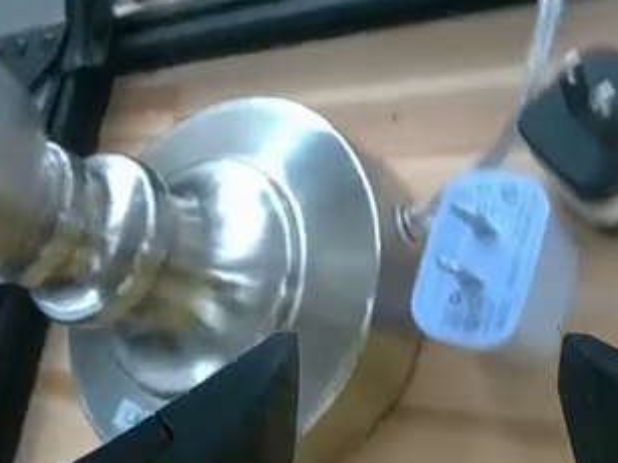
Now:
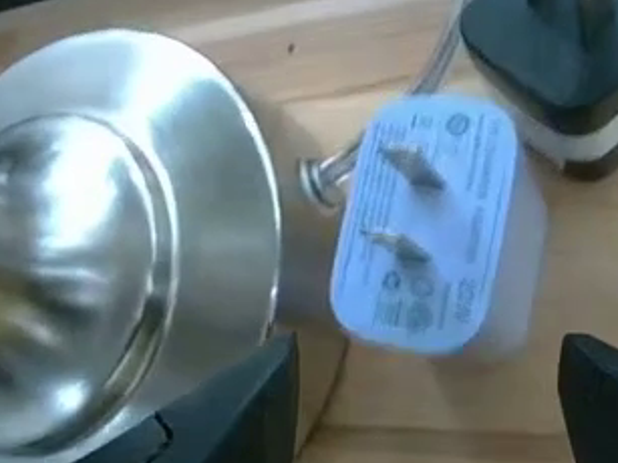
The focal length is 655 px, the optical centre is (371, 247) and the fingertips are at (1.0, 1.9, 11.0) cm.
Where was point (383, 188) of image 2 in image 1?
[453, 232]
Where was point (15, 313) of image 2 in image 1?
[195, 302]
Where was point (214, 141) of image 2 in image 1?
[335, 189]
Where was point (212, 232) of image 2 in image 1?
[329, 253]
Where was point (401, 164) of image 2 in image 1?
[466, 217]
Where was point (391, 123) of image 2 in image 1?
[462, 187]
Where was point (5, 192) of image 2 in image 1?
[198, 214]
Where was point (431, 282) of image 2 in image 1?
[482, 300]
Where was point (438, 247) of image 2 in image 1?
[488, 277]
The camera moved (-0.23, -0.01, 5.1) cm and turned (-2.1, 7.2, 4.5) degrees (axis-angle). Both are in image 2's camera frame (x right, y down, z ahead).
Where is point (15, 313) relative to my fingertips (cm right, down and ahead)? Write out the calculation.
Match in image 1: (195, 302)
Lens distortion: small
Corrected for the turn = (195, 302) rotated by (2.1, -7.2, -4.5) degrees = (108, 297)
Disparity in x = 108 - 15 = 93 px
Pixels from centre = 108 - 371 = -263 px
Depth = (focal length · move right - pixels from centre · move ahead) / disparity = (655 · (-0.23) - (-263) · 5.1) / 93 = (-150.65 - (-1341.3)) / 93 = 1190.65 / 93 = 12.8 cm
Right of the camera = (x - centre x) · depth / focal length = (15 - 371) · 12.8 / 655 = -7.0 cm
Down from the camera = (y - centre y) · depth / focal length = (313 - 247) · 12.8 / 655 = 1.3 cm
Offset = (right, down, depth) - fingertips = (-7.0, 1.3, 12.8) - (1.0, 1.9, 11.0) = (-8.0, -0.6, 1.8) cm
Between the fingers? no
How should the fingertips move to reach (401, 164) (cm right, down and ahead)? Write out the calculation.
Match in image 1: (466, 217)
Lens distortion: small
Corrected for the turn = (466, 217) rotated by (2.1, -7.2, -4.5) degrees = (380, 189)
Disparity in y = 189 - 164 = 25 px
Pixels from centre = 189 - 247 = -58 px
Depth = (focal length · move down - pixels from centre · move ahead) / disparity = (655 · (-0.01) - (-58) · 5.1) / 25 = (-6.55 - (-295.8)) / 25 = 289.25 / 25 = 11.6 cm
Right of the camera = (x - centre x) · depth / focal length = (401 - 371) · 11.6 / 655 = 0.5 cm
Down from the camera = (y - centre y) · depth / focal length = (164 - 247) · 11.6 / 655 = -1.5 cm
Offset = (right, down, depth) - fingertips = (0.5, -1.5, 11.6) - (1.0, 1.9, 11.0) = (-0.5, -3.4, 0.6) cm
Between the fingers? no
